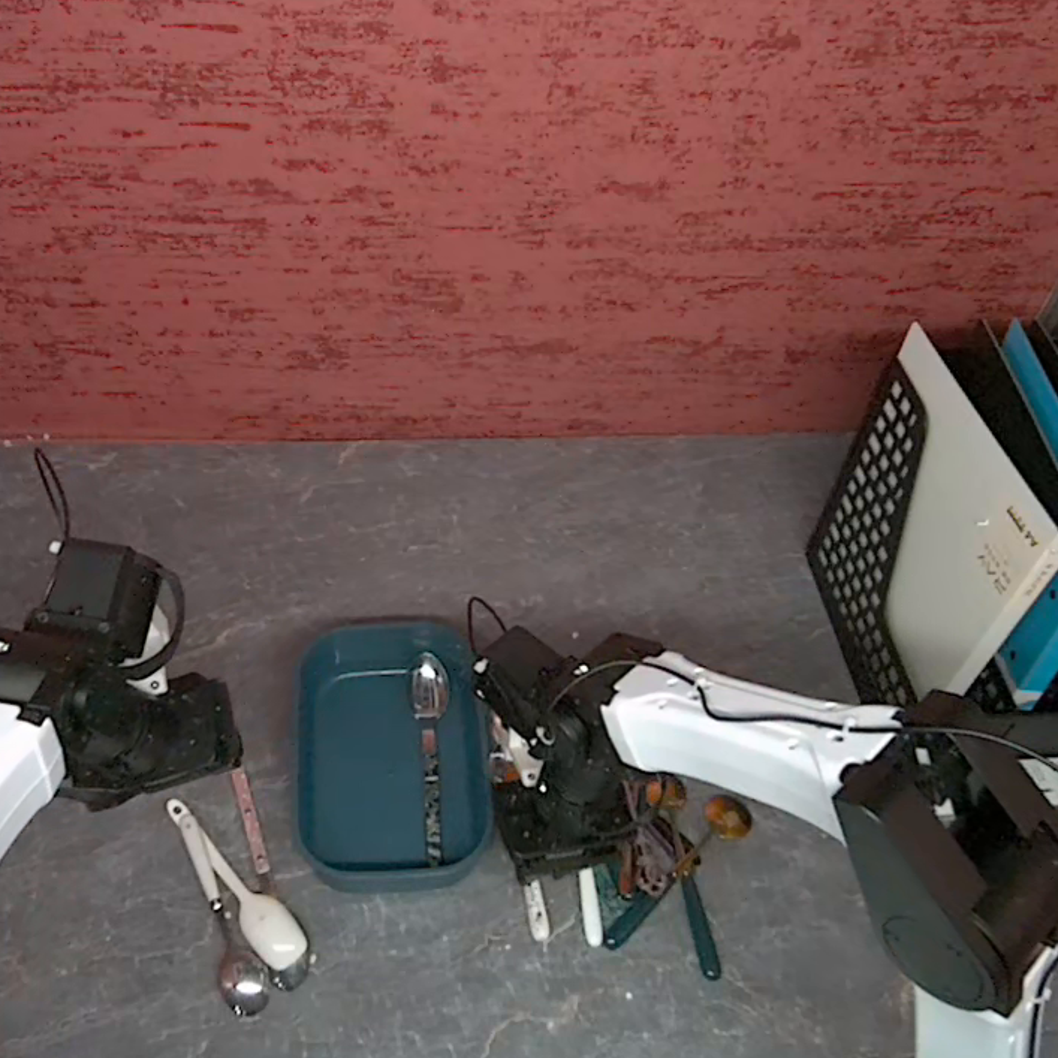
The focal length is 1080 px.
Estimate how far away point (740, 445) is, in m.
1.238
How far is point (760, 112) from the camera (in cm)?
95.0
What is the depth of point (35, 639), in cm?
58.1
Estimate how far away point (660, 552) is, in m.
1.139
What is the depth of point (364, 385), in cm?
119.1
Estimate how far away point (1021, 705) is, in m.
0.929
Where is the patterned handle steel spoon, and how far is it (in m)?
(428, 686), 1.005 m
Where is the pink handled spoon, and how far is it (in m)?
(246, 980), 0.863 m
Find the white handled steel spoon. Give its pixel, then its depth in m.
(244, 988), 0.858 m
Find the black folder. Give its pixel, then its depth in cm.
(976, 344), 88.9 cm
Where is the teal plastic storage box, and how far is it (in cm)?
(358, 771), 96.4 cm
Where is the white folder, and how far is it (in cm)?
(979, 539), 82.9 cm
